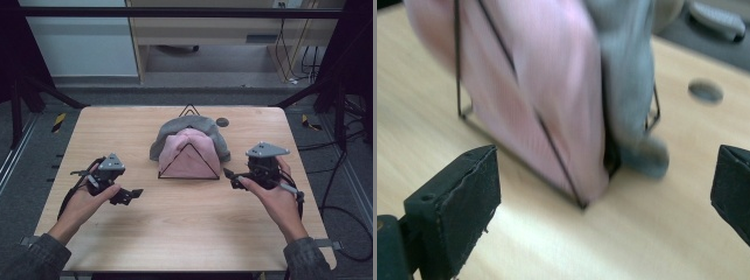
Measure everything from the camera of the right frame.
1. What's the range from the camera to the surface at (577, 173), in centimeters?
21.5
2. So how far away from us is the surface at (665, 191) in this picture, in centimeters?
24.8
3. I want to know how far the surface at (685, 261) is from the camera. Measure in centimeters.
20.6
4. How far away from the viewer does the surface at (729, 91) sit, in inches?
13.5
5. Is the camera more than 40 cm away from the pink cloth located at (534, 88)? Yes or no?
no
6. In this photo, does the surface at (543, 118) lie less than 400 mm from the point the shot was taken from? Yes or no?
yes
